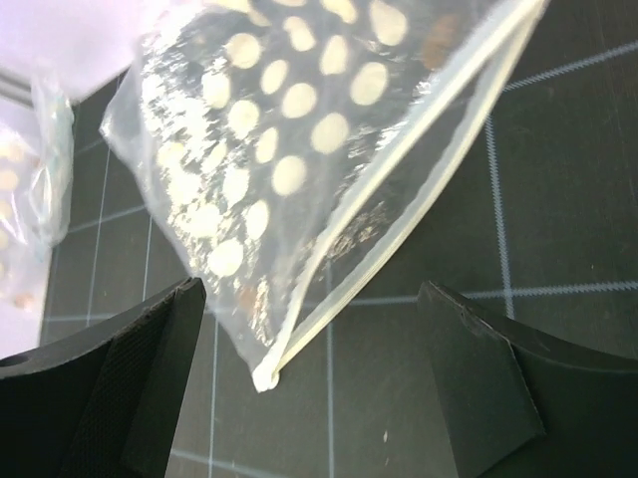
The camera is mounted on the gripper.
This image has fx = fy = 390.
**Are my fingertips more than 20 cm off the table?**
no

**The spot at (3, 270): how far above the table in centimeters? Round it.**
4 cm

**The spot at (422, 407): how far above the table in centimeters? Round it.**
0 cm

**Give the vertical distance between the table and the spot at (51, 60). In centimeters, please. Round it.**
5 cm

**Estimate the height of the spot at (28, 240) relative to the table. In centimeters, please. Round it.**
3 cm

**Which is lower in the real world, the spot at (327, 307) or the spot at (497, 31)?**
the spot at (327, 307)

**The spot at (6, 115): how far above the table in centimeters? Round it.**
7 cm

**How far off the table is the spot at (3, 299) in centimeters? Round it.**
3 cm

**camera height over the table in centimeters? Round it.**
20 cm

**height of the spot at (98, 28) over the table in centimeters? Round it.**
4 cm

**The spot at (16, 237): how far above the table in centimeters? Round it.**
4 cm

